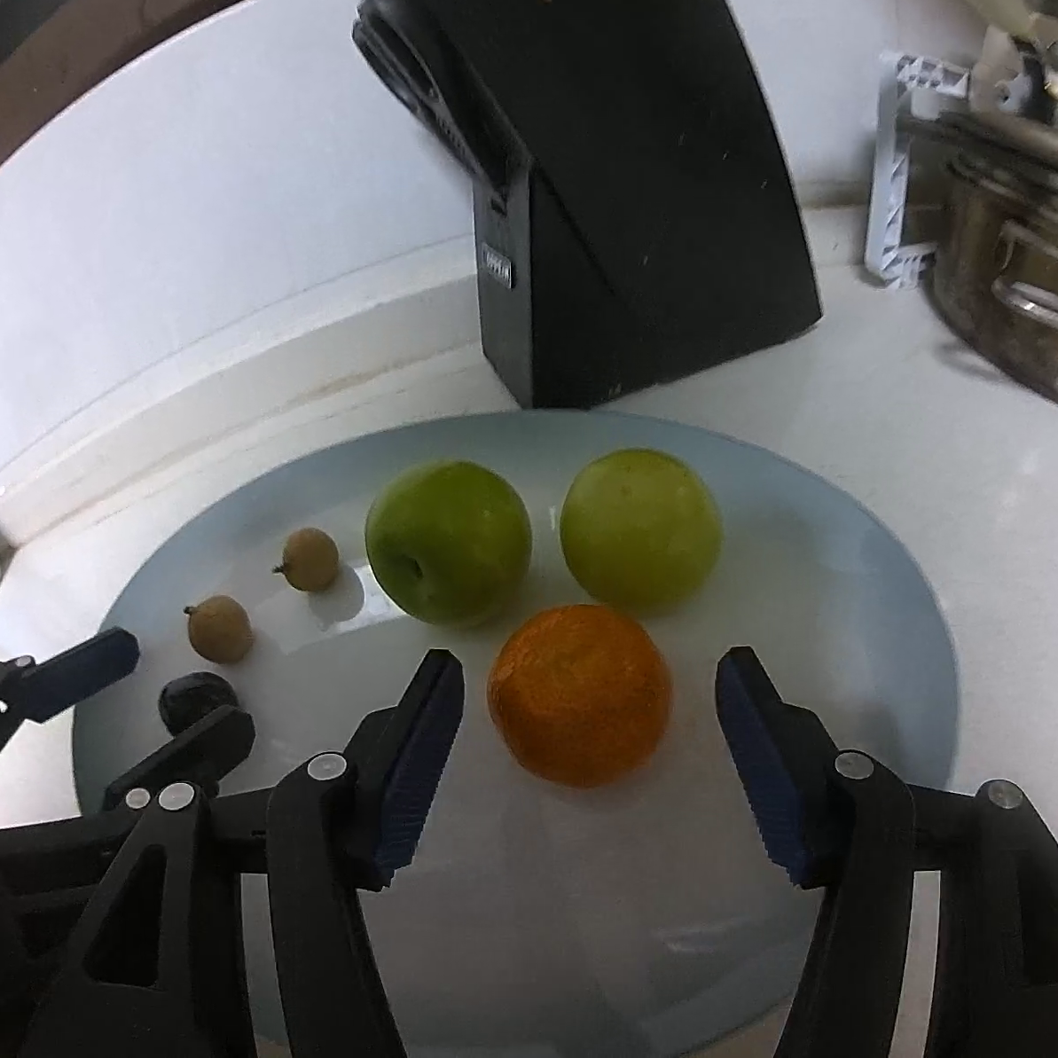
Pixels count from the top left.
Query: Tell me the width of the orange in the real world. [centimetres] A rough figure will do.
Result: Best guess: 4 cm.
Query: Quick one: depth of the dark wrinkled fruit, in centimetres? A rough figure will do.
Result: Looks like 14 cm.
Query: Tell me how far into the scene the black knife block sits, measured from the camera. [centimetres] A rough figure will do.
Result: The depth is 18 cm.
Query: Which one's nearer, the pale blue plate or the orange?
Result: The orange is nearer.
